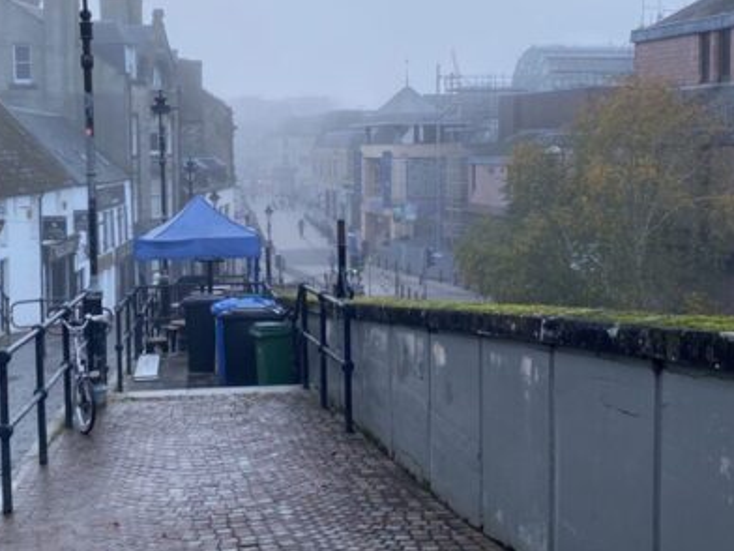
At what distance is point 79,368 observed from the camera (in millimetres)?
10325

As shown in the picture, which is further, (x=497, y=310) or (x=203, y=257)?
(x=203, y=257)

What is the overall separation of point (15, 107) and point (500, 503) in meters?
36.0

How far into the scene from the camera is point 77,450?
366 inches

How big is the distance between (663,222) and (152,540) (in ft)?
101

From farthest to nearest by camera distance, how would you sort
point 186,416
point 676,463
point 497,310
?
point 186,416, point 497,310, point 676,463

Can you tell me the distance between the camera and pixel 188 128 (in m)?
59.2

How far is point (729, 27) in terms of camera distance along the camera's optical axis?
131 ft

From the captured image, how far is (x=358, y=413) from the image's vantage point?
9887mm

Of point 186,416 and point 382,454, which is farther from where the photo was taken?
point 186,416

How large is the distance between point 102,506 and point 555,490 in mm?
3299

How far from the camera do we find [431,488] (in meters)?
7.74

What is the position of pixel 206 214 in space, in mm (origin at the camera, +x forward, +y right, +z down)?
(17813, -2635, -1001)

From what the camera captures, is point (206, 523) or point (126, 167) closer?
point (206, 523)

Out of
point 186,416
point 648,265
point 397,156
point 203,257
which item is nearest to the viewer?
point 186,416

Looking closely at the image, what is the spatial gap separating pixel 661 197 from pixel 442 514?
29.0 meters

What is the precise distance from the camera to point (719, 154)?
36.8 metres

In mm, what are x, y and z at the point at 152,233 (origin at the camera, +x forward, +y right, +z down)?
(17766, -3527, -692)

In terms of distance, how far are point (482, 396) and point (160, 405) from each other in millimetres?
5456

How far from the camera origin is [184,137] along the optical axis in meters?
58.6

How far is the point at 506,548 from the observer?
647cm

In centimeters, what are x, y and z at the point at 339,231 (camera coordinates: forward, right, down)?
(1279, -32, -52)

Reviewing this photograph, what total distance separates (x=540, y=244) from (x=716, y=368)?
32924mm
